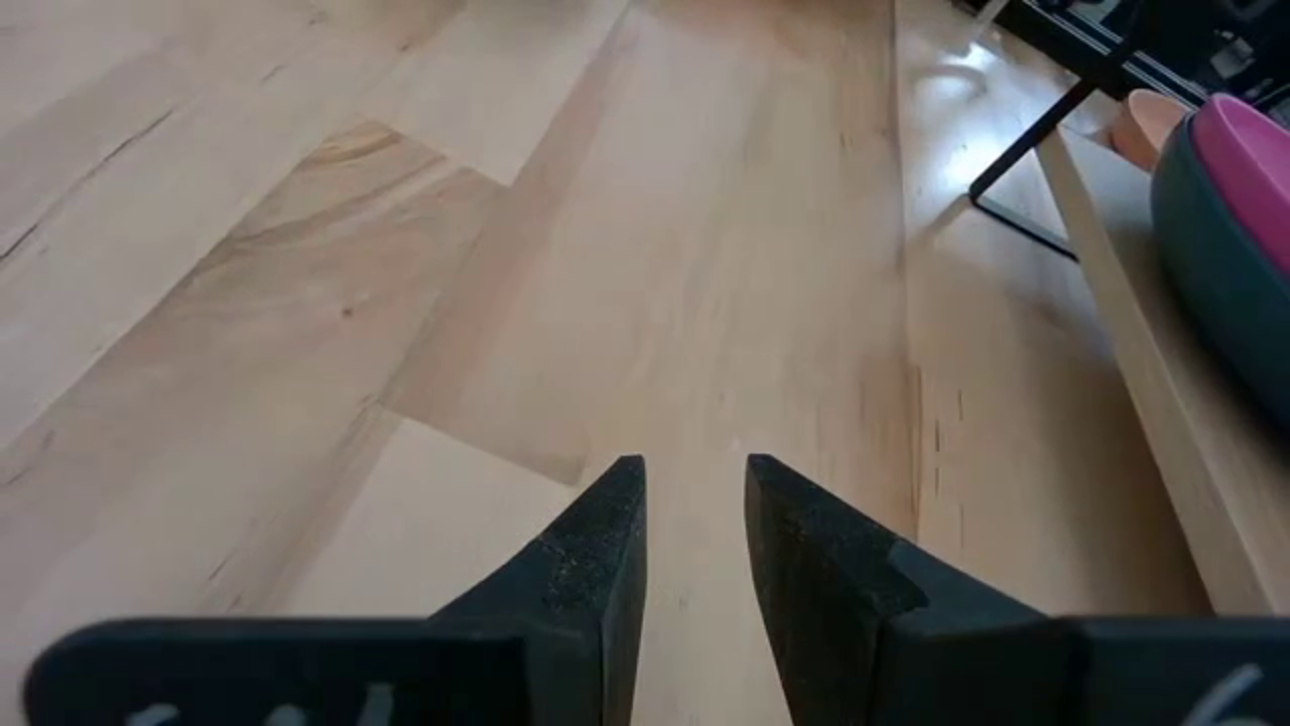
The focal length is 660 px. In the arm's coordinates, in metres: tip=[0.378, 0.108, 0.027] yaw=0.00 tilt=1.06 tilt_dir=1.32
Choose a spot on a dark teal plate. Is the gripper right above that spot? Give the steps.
Dark teal plate: at (1220, 240)
Spot straight below the gripper: (616, 558)
Gap right in the picture ≈ 0.146 m
Gap up in the picture ≈ 0.084 m
Picture right, in the arm's axes = (cos(yaw), sin(yaw)) = (cos(0.00), sin(0.00)) = (1.000, 0.000)
Picture up, in the arm's axes = (-sin(yaw), cos(yaw)) = (0.000, 1.000)
Move = gap right × picture right + gap up × picture up = 0.146 × (1.000, 0.000) + 0.084 × (0.000, 1.000) = (0.146, 0.084) m
Goal = tip + move = (0.378, 0.108) + (0.146, 0.084) = (0.524, 0.192) m
Distance to move = √(0.146² + 0.084²) = 0.168 m
Lined up (within 0.02 m)? 0.168 ≥ 0.02, so no
